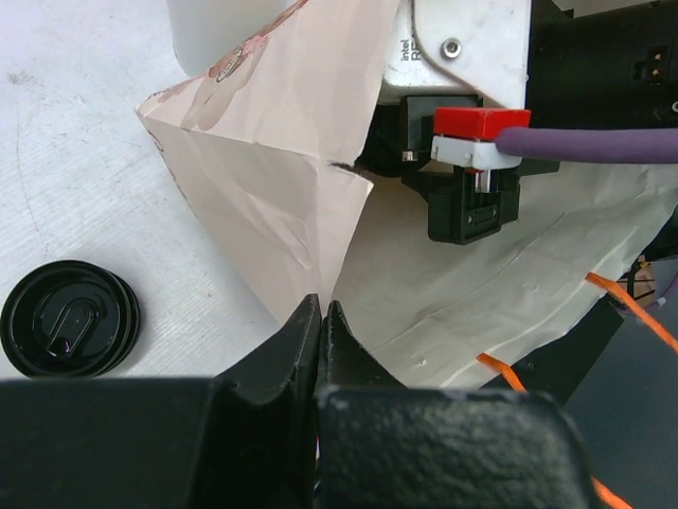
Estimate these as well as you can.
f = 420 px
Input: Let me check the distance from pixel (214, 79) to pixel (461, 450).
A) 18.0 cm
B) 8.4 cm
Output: A
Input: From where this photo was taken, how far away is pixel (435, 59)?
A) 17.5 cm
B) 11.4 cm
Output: B
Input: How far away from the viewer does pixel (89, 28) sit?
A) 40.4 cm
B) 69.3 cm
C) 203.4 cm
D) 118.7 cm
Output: A
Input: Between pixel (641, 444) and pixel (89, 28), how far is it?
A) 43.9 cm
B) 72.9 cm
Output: B
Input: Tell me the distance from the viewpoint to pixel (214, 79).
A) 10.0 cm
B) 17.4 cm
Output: B
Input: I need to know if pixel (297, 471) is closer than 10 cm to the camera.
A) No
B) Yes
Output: B
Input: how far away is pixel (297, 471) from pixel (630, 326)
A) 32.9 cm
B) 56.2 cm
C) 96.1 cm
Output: B
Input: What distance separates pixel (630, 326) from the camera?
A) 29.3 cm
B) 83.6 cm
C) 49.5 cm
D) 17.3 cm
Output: C
